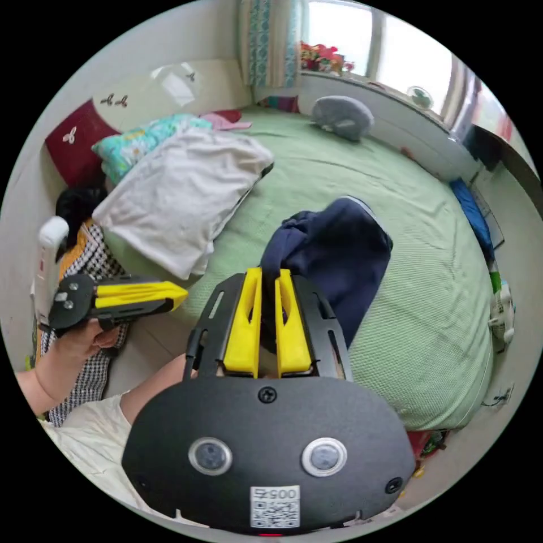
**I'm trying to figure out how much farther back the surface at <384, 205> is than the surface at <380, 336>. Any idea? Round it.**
16 centimetres

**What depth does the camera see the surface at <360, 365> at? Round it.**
24 centimetres

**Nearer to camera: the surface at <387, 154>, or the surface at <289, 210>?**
The surface at <289, 210>

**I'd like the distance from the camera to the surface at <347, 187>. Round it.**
45 centimetres

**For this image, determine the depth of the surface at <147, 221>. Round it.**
25 centimetres

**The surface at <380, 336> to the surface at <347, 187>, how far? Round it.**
46 centimetres

